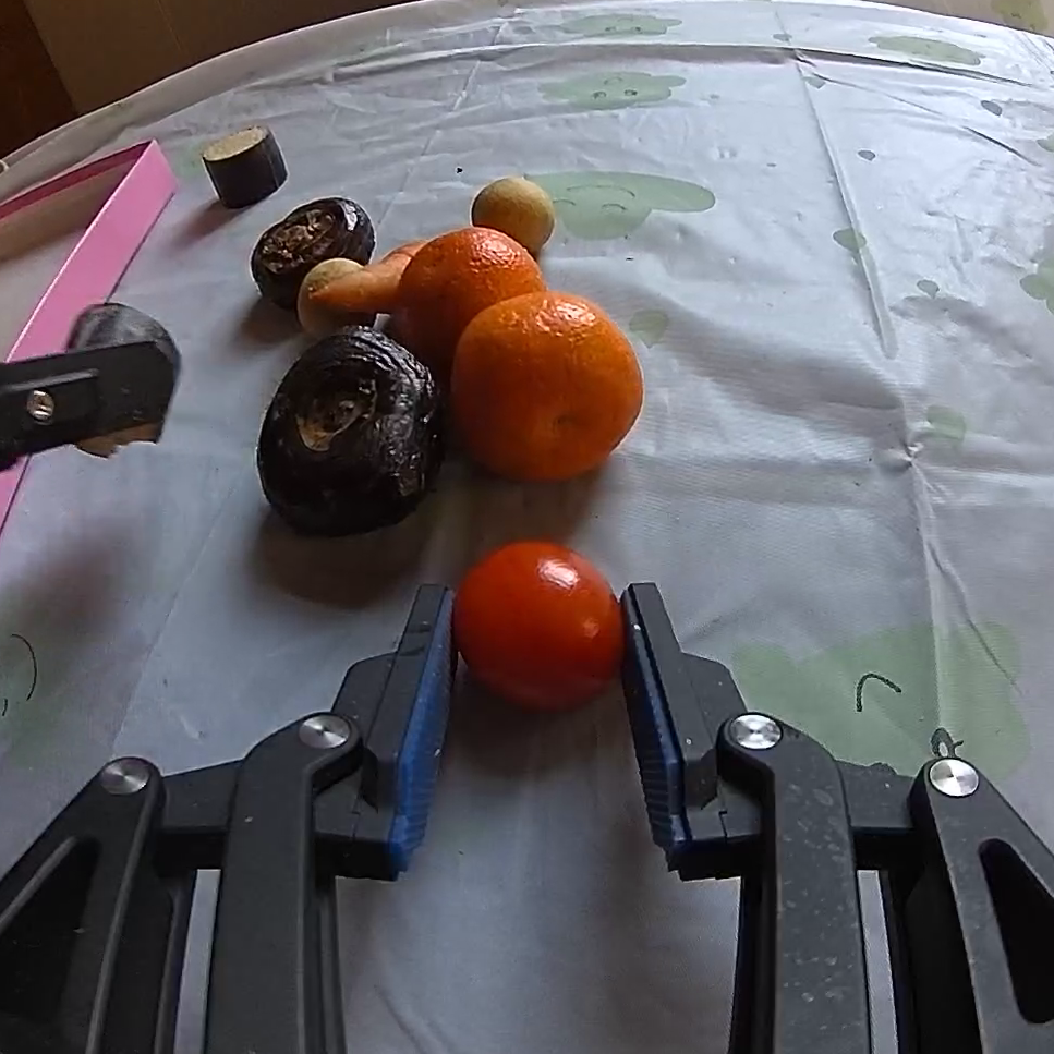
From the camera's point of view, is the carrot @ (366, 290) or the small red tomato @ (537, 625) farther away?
the carrot

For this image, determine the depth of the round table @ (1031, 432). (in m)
about 0.137 m

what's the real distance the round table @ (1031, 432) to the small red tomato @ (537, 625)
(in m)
about 0.133 m

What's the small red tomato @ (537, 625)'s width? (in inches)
about 1.1 in

